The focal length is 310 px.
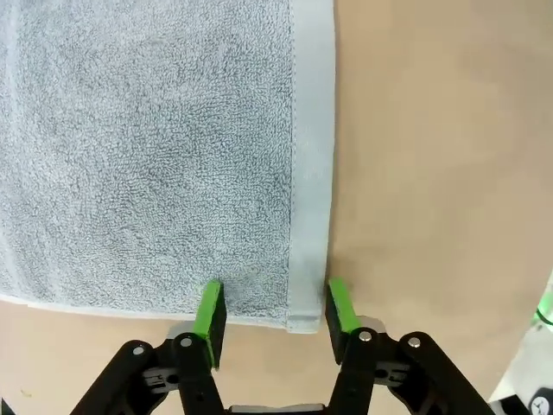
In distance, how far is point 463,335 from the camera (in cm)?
16.9

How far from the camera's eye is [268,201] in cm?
14.2

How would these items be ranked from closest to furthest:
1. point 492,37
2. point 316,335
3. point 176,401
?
1. point 492,37
2. point 316,335
3. point 176,401

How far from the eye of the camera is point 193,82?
124 mm

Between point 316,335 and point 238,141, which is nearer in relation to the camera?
point 238,141

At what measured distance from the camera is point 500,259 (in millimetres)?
149

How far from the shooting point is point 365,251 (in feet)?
0.489

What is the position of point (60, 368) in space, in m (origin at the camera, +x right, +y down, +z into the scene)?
(-0.187, 0.136, 0.203)

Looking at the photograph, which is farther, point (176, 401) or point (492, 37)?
point (176, 401)

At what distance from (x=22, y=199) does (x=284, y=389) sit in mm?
209

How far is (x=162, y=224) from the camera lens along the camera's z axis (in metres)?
0.148

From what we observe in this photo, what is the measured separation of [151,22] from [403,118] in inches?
4.72

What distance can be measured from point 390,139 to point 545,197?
11.0cm

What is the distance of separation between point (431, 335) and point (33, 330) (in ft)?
0.976

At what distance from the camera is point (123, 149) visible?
0.443 ft

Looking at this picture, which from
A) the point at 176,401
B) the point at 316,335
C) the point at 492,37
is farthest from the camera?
the point at 176,401

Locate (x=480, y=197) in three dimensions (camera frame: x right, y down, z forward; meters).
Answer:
(0.105, -0.008, 0.136)

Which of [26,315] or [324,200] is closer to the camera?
[324,200]

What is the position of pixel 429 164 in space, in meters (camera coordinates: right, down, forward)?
(0.071, -0.022, 0.132)

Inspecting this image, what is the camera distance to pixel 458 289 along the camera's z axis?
156 millimetres

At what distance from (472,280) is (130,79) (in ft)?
0.683

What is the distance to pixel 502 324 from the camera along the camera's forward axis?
166 millimetres

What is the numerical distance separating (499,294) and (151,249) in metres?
0.208
